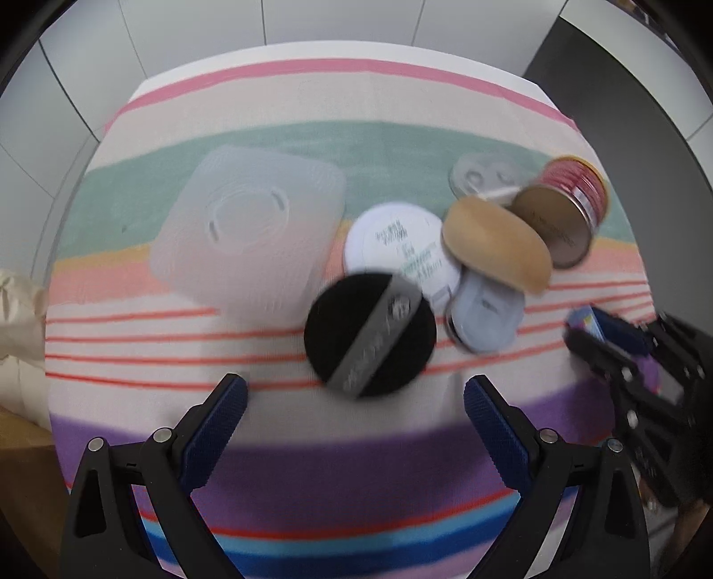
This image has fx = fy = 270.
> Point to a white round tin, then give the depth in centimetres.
<401, 245>, 12.1 cm
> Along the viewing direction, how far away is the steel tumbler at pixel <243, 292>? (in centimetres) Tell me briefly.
There isn't a steel tumbler in this view.
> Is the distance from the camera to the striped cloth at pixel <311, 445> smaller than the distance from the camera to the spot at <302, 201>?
Yes
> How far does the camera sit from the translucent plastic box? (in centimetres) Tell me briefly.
The z-distance from the camera to the translucent plastic box is 13.0 cm.
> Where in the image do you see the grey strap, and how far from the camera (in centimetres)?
<369, 334>, 10.4 cm
